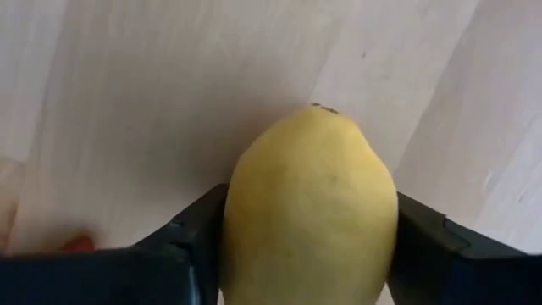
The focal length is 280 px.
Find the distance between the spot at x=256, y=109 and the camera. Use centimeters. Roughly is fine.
10 centimeters
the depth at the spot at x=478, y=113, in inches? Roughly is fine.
4 inches
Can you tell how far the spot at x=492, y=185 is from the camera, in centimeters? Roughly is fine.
11 centimeters
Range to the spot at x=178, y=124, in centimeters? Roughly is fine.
10 centimeters
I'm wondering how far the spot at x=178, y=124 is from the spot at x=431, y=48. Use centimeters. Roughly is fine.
9 centimeters
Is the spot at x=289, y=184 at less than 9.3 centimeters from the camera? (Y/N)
Y
